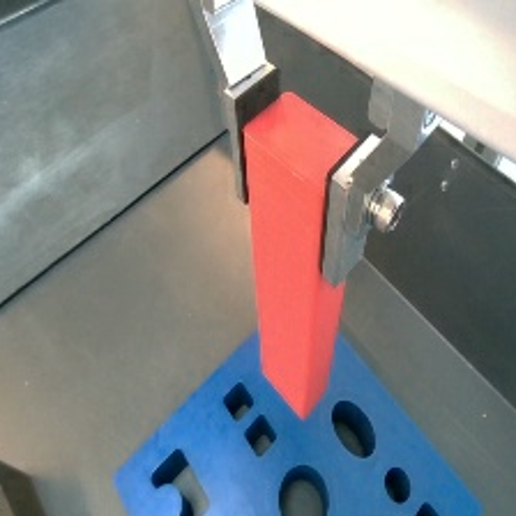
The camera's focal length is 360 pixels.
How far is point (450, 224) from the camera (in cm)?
36.8
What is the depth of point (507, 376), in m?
0.383
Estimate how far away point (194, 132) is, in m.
0.555
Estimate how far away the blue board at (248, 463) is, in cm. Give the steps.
True size ≈ 28.3 cm
Opposite edges: (127, 463), (443, 463)
Size in pixels = 443 - 127 = 316 px
Distance = focal length · true size / size in pixels = 360 · 28.3 / 316 = 32.2 cm
